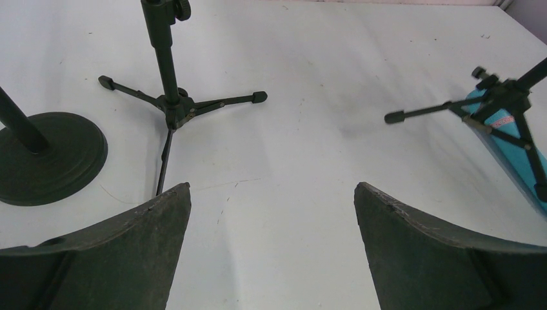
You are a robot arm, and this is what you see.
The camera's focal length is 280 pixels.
[request] The gripper must shift which way to line up with the tripod stand @ (177, 106), left or right?
[reply] Left
[request] In the approach direction, what's the distance between the fingertips and the tripod stand @ (177, 106)? Answer in centimeters.
[reply] 16 cm
